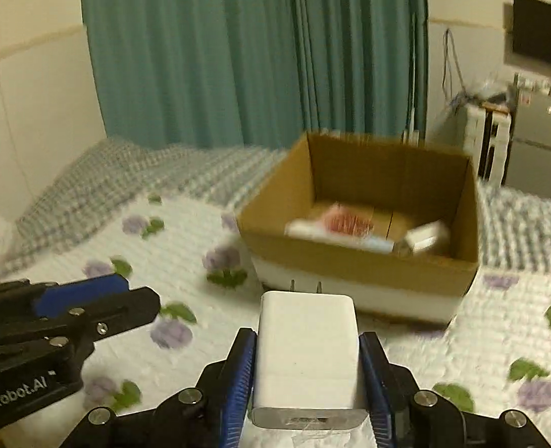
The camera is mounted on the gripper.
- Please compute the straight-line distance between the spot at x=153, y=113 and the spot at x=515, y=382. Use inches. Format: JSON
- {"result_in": 54.2}
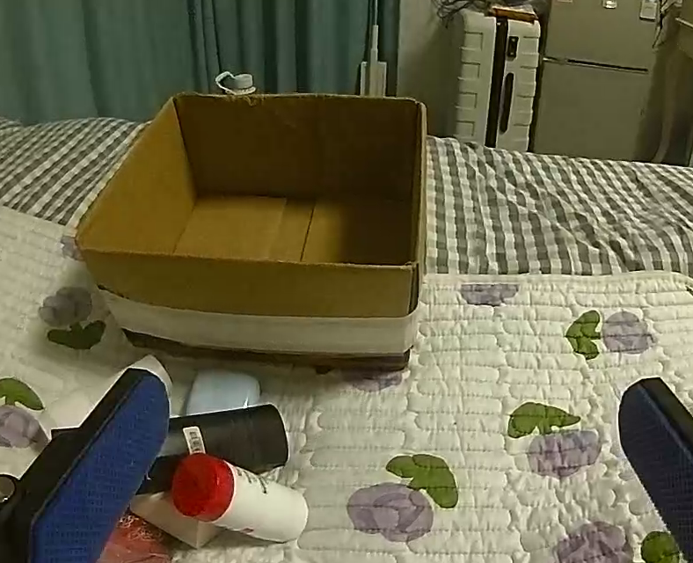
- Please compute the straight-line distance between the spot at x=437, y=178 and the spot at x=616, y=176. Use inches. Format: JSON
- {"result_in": 8.9}
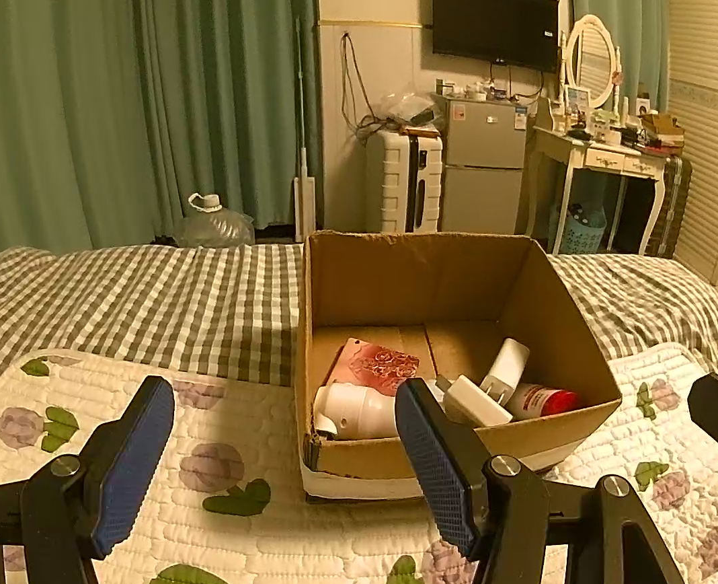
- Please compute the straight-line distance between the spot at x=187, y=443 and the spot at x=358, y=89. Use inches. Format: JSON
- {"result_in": 76.8}
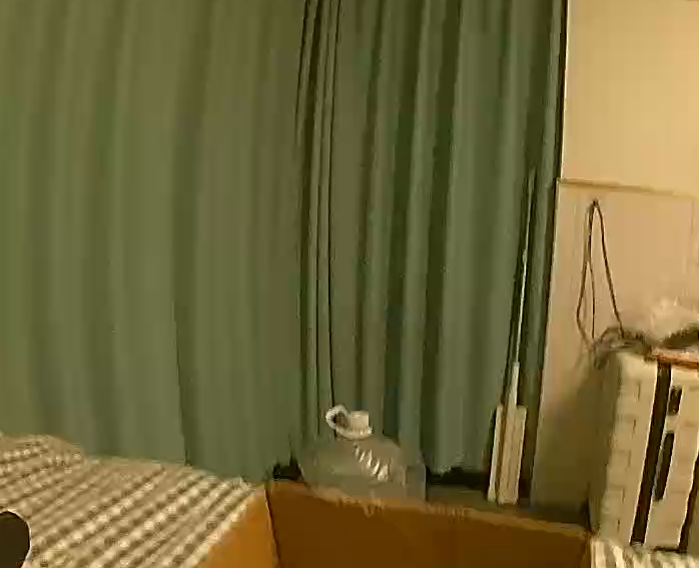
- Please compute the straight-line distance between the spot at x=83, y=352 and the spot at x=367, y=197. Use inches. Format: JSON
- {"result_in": 49.0}
